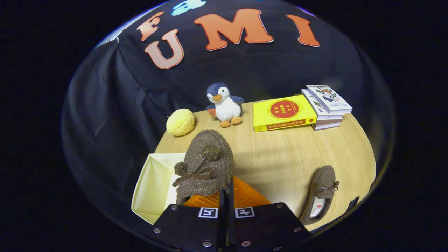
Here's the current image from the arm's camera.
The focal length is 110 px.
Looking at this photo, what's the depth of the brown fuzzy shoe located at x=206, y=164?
about 5.0 inches
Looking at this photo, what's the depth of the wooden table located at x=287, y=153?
about 14.4 inches
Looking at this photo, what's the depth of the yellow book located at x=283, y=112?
about 17.6 inches
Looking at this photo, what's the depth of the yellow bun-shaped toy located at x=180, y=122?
about 22.1 inches
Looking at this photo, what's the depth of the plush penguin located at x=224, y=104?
about 20.4 inches
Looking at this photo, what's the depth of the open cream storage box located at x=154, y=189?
about 11.6 inches
